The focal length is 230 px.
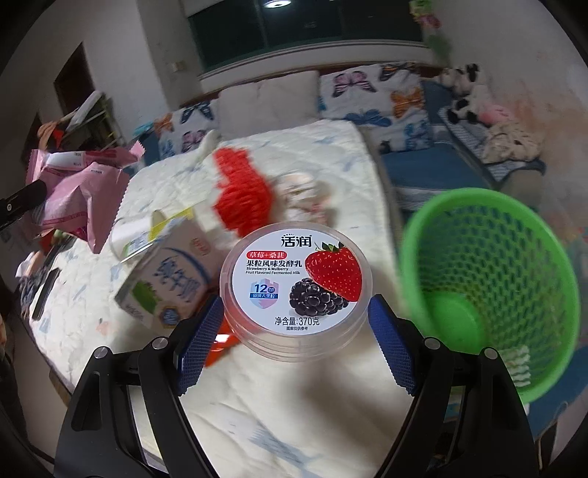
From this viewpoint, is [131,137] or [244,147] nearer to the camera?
[244,147]

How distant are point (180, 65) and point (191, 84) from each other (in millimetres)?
228

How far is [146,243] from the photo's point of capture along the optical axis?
0.221 metres

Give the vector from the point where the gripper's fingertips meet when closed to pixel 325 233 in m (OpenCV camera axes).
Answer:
(0.018, -0.039, 0.017)

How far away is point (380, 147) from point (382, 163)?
75.1 centimetres

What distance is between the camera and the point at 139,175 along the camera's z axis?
2.078 ft

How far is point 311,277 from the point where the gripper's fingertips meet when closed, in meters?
0.017

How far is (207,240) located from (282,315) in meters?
0.133

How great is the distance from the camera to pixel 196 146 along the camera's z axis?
3.896ft

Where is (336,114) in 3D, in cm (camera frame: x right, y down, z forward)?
(20.0, -60.8, 99.2)

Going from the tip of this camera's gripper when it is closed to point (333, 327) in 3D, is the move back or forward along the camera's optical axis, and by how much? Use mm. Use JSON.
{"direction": "back", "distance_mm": 26}

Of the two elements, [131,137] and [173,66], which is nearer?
[173,66]

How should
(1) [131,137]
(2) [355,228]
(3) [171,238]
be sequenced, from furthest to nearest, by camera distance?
1. (1) [131,137]
2. (2) [355,228]
3. (3) [171,238]

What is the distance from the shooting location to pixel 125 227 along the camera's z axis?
0.261 m

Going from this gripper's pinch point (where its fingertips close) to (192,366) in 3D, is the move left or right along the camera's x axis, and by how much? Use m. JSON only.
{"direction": "left", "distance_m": 0.041}

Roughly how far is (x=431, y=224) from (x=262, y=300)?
0.219 m

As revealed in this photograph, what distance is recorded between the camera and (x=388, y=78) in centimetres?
84.3

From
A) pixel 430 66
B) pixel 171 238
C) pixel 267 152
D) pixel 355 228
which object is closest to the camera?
pixel 171 238

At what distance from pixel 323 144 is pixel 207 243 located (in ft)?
1.070

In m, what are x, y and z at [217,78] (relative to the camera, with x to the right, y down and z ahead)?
(-0.723, -1.460, 1.620)

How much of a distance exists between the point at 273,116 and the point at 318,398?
117.9 centimetres

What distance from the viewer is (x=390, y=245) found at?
21.9cm

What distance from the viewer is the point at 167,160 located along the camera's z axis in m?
0.639

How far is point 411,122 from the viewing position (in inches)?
36.37

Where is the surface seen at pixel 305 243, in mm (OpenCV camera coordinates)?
(6, 4, 141)

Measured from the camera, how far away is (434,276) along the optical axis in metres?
0.338

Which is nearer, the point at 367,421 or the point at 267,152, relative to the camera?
the point at 367,421
